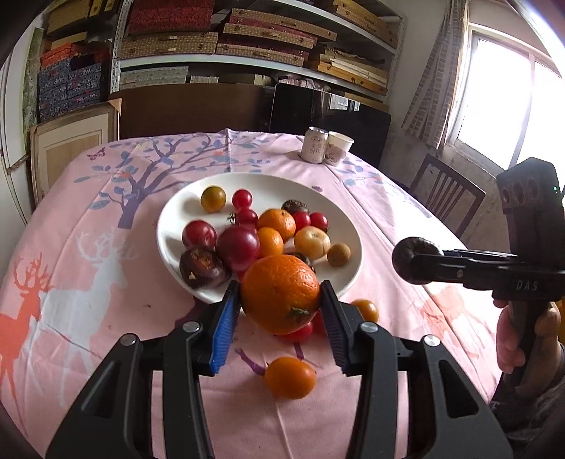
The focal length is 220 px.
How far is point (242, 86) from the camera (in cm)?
99.8
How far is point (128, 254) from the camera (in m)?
0.217
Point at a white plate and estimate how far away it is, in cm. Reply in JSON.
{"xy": [348, 226], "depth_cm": 29.8}
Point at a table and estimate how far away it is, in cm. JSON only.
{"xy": [106, 318], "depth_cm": 15.1}
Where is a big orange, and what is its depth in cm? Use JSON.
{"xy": [280, 294], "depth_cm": 10.1}
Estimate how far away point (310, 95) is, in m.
1.084
